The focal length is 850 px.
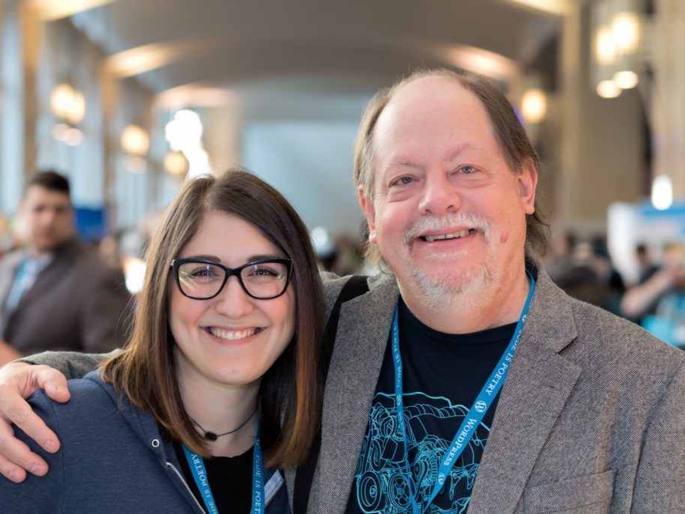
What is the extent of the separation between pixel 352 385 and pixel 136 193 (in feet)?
87.0

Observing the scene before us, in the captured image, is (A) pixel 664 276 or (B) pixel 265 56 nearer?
(A) pixel 664 276

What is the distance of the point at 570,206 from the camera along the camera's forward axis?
1705 cm

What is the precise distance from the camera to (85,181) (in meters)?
21.1

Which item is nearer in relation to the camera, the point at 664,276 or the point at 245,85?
the point at 664,276

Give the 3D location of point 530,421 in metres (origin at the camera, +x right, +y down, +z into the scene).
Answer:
(0.38, 0.33, 1.73)

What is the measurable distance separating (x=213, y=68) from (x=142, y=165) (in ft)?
17.8

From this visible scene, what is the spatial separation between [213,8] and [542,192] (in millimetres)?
19556

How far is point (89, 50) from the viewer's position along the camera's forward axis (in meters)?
20.9

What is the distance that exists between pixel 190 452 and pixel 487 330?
2.35ft

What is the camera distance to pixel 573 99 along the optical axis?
55.1 ft

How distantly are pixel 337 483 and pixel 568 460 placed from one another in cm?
49

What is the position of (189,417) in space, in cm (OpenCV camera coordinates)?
(-34, 36, 192)

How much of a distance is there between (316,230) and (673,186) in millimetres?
25515

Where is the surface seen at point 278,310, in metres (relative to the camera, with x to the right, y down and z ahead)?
(-0.14, 0.12, 1.91)

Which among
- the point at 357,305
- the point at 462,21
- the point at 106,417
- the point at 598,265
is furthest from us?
the point at 462,21

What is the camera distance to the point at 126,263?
27.0 feet

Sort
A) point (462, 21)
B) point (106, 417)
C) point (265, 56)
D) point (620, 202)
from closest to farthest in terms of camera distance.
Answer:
point (106, 417), point (620, 202), point (462, 21), point (265, 56)

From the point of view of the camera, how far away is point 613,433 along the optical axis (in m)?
1.68

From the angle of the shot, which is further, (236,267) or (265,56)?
(265,56)

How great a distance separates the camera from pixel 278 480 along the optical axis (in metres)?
1.93

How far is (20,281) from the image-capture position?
443 centimetres

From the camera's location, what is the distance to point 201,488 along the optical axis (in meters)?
1.81
